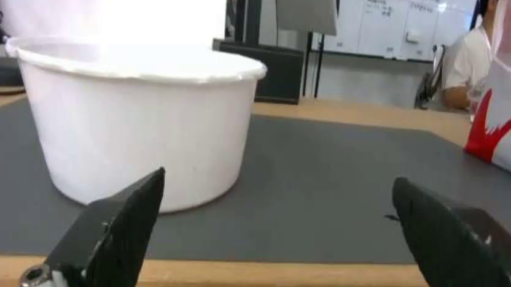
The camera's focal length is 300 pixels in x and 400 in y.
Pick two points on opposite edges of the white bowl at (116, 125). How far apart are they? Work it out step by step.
Real size ≈ 17.8 cm
Edges: (34, 120), (246, 133)
Size in pixels = √((246 − 34)² + (133 − 120)²) = 212 px
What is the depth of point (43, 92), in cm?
21.7
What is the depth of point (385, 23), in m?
2.864
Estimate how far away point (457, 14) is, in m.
2.935
